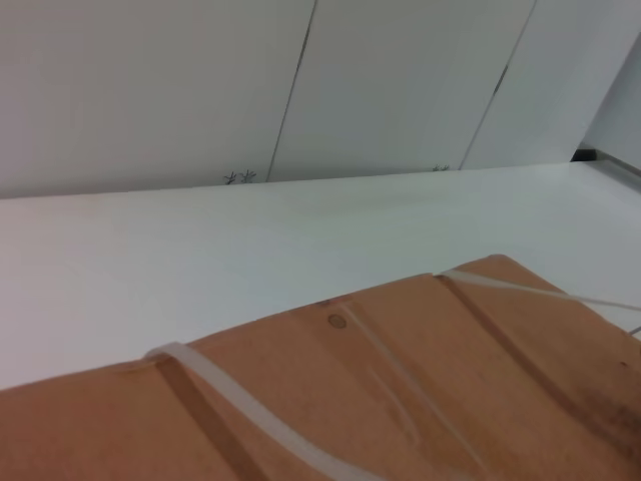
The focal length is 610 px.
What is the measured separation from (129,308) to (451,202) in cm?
45.0

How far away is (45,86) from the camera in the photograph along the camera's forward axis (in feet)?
1.515

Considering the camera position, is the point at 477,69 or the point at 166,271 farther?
the point at 477,69

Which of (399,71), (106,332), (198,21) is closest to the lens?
(106,332)

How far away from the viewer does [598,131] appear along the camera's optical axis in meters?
1.174

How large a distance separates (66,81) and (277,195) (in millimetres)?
230

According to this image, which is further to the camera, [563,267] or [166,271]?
[563,267]

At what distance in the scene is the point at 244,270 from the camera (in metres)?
0.487

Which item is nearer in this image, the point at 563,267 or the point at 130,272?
the point at 130,272

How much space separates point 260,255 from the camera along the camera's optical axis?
0.514m

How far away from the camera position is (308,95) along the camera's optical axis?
0.627 metres

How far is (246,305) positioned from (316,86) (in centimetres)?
27.8

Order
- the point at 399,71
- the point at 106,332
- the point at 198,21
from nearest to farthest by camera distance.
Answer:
the point at 106,332, the point at 198,21, the point at 399,71

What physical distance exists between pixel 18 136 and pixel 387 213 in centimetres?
36.3

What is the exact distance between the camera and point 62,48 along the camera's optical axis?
17.90 inches

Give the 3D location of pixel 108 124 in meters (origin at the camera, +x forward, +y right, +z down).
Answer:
(0.510, -0.170, -0.098)

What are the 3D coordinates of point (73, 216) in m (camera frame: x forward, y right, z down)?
(0.486, -0.190, -0.021)

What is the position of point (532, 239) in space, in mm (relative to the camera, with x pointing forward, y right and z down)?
(709, 252, -4)

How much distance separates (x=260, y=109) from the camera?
60.1 cm

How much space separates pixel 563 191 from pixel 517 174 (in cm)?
7.0

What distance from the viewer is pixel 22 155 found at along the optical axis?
1.577 feet

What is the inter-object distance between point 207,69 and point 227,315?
233 millimetres

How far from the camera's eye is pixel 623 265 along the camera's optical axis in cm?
71.8
